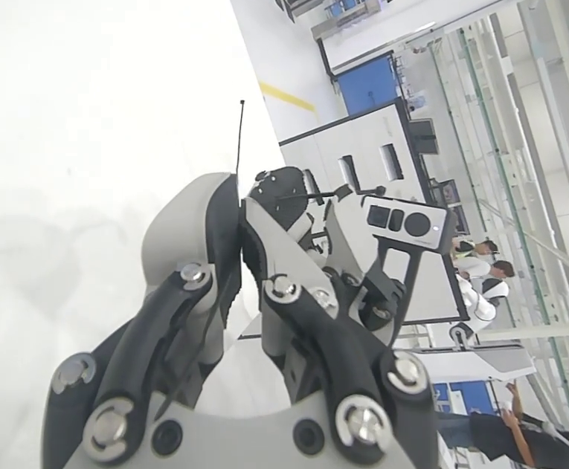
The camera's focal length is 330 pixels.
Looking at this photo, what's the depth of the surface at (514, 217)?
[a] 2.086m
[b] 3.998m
b
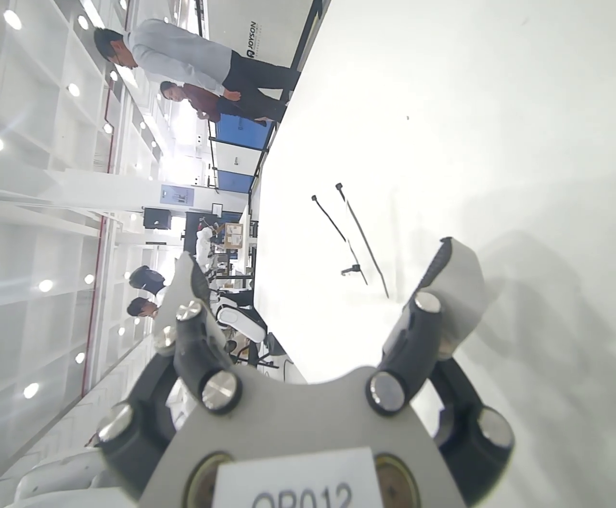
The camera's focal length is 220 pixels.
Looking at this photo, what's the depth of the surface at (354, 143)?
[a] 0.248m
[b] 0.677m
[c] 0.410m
a
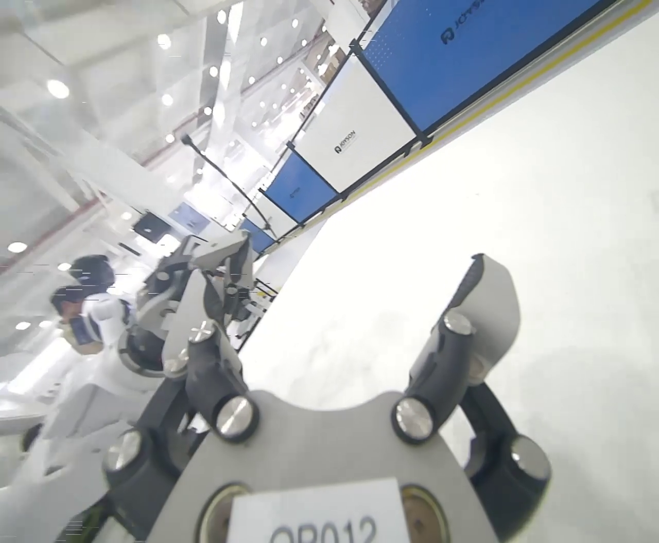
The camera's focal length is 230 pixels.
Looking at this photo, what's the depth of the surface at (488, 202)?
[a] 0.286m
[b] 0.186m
a
